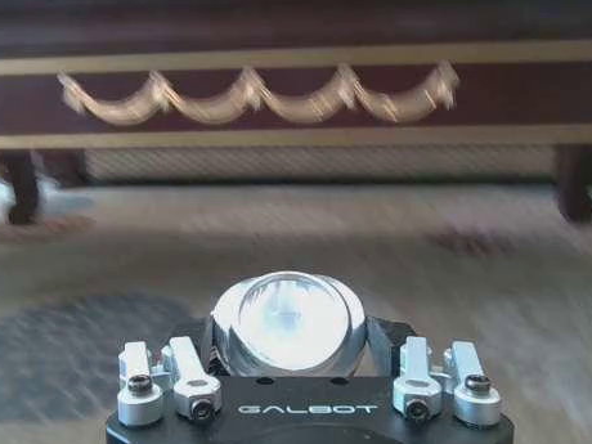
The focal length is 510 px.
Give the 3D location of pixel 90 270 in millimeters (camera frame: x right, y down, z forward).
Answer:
(-433, 103, 1039)

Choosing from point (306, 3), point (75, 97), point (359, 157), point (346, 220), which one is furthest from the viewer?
point (359, 157)

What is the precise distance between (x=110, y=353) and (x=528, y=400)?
22.09 inches

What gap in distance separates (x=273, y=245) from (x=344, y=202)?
18.13 inches

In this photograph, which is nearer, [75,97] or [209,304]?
[75,97]

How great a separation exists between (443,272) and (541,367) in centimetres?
34.7

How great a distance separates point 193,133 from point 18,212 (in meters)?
1.014

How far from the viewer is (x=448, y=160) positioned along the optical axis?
1734mm

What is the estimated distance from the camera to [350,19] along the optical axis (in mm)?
552

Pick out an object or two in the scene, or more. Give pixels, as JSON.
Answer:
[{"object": "shiny silver ball", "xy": [287, 319]}]

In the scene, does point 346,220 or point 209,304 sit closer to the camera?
point 209,304

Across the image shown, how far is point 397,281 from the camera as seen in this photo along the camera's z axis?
980 millimetres

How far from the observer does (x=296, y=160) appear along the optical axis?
5.749 feet

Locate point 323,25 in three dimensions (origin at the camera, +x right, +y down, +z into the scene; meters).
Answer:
(0.030, -0.217, 0.555)

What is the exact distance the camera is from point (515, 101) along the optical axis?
58.0 centimetres

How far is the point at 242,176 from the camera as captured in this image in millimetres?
1793

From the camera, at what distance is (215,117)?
596 millimetres

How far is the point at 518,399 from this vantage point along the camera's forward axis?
2.043ft
